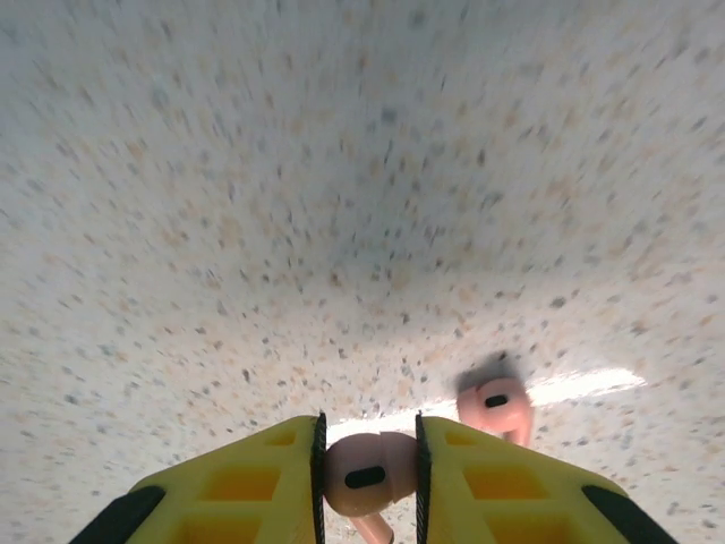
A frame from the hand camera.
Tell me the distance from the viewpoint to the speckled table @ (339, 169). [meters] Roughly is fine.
around 0.13 meters
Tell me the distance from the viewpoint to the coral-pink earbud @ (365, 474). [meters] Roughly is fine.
around 0.08 meters
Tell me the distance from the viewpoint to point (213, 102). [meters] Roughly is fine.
around 0.14 meters
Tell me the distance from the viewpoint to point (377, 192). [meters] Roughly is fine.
around 0.13 meters
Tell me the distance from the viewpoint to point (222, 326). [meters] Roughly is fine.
around 0.15 meters
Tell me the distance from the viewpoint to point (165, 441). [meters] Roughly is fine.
around 0.16 meters
